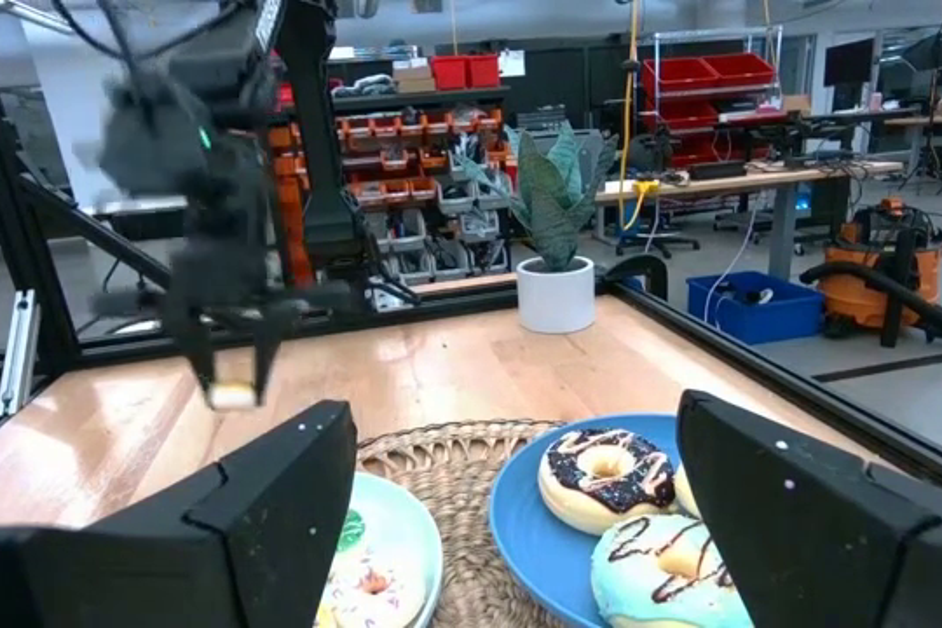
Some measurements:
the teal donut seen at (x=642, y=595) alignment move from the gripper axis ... 7 centimetres right and 14 centimetres down
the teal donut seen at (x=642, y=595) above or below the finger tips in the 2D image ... below
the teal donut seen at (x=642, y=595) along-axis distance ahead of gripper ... 9 centimetres
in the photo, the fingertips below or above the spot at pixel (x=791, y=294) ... below
